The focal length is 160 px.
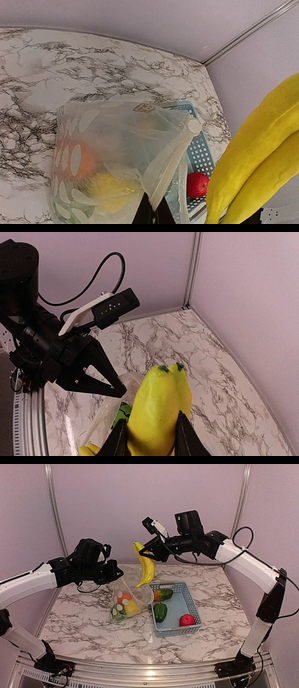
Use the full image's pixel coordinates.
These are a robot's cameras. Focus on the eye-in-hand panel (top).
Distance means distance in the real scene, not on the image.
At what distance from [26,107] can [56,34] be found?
245 mm

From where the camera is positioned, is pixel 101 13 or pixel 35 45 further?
pixel 101 13

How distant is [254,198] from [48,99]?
400 millimetres

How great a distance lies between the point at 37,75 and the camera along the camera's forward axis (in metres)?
0.304

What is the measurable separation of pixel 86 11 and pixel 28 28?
18.8 centimetres

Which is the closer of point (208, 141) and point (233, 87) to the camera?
point (208, 141)

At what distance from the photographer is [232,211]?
0.120 metres

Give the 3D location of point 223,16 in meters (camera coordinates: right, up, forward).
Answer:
(0.290, 0.405, 0.516)

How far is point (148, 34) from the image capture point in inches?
21.74

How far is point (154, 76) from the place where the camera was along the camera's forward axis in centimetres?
53.2

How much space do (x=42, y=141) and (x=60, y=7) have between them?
14.77 inches

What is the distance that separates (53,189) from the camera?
0.761 ft

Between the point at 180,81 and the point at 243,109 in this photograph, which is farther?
the point at 243,109

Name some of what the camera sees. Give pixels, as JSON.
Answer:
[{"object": "stiffer zipper strip", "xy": [173, 157]}]

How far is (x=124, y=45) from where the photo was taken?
0.506 meters

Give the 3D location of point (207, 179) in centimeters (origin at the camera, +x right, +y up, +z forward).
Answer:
(15.4, -17.7, 39.3)

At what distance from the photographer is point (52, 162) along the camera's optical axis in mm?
265

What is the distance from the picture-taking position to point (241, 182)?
12.2 cm
